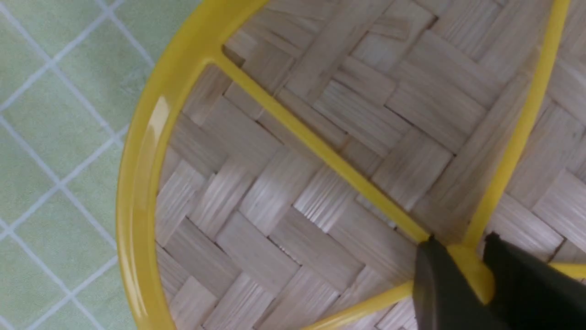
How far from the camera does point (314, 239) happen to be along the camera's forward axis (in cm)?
15.4

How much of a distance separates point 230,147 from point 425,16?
0.264 ft

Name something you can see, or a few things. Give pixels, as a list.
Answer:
- yellow knob (469, 270)

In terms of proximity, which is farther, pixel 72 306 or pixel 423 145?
pixel 72 306

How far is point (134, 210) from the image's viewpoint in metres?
0.158

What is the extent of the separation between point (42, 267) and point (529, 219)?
0.237 metres

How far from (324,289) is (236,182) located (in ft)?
0.172

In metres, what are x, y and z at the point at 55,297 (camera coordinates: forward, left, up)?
(0.231, 0.137, -0.069)

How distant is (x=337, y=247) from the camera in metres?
0.154

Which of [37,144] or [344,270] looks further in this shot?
[37,144]

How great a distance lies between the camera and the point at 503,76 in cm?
12.7

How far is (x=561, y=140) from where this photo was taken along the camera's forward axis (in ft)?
0.416

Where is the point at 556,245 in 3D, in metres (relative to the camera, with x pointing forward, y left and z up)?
(0.129, -0.079, -0.023)

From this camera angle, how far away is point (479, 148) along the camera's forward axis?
0.412 feet

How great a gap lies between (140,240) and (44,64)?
11.7 centimetres

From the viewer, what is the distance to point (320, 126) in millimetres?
149

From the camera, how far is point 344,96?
0.146 metres

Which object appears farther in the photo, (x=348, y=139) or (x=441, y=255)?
(x=348, y=139)
